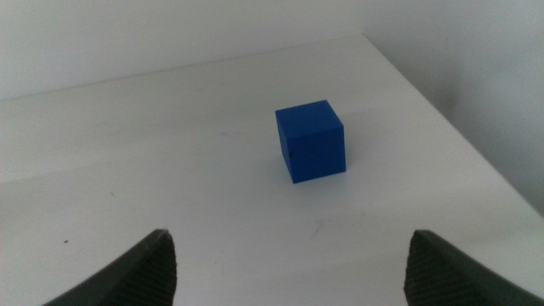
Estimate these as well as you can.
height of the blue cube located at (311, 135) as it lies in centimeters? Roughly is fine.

around 5 centimeters

